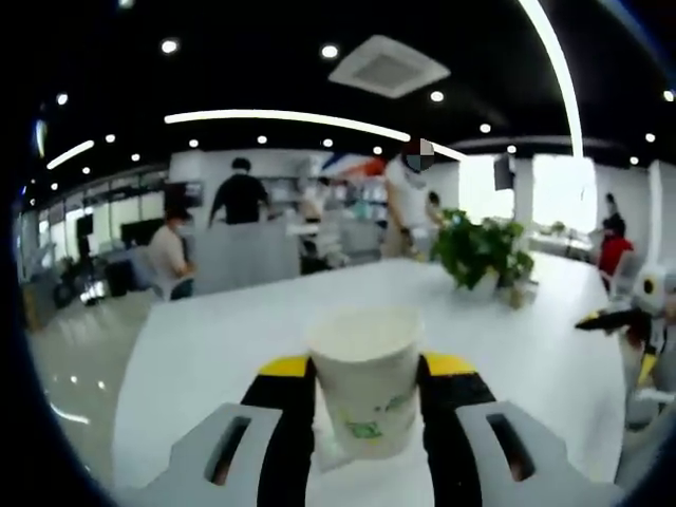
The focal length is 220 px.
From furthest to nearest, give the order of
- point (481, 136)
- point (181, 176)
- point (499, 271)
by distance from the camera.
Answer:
point (481, 136), point (181, 176), point (499, 271)

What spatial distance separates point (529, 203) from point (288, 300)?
18.492 feet

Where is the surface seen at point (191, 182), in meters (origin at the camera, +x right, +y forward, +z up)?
(-2.055, 2.046, 0.943)

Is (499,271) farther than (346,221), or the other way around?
(346,221)

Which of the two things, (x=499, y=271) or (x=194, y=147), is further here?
(x=194, y=147)

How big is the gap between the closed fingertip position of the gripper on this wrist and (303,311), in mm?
581

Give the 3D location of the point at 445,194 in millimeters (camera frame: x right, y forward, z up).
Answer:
(2388, 5914, 1843)

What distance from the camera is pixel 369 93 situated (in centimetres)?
290.1

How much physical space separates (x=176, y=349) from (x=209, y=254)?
472mm

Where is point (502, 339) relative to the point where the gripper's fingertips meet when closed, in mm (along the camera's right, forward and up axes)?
(364, 346, -154)

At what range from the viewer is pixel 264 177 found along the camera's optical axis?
4372 mm

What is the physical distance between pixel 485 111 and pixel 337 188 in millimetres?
3645

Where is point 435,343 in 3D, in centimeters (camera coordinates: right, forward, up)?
(17.8, 49.1, -19.9)

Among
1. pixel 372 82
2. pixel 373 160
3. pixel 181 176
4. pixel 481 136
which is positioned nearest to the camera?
pixel 372 82

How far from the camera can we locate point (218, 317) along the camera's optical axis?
1.934 ft

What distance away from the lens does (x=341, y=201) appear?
5050 mm

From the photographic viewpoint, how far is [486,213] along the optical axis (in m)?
5.115

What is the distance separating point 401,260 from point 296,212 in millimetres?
4191

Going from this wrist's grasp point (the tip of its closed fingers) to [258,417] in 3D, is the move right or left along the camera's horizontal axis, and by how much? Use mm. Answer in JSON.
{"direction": "left", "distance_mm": 31}

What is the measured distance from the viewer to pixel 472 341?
0.481 m

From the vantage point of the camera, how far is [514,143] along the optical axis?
11.517 ft

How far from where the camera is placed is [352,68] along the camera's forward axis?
1.639m

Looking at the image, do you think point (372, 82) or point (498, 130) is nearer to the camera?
point (372, 82)

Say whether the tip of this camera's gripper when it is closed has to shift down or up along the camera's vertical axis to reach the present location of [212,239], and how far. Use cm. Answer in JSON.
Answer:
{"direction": "up", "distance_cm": 13.5}

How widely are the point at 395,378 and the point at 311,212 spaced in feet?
14.068

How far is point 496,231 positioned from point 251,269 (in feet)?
3.070

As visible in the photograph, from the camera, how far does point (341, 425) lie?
0.092 meters
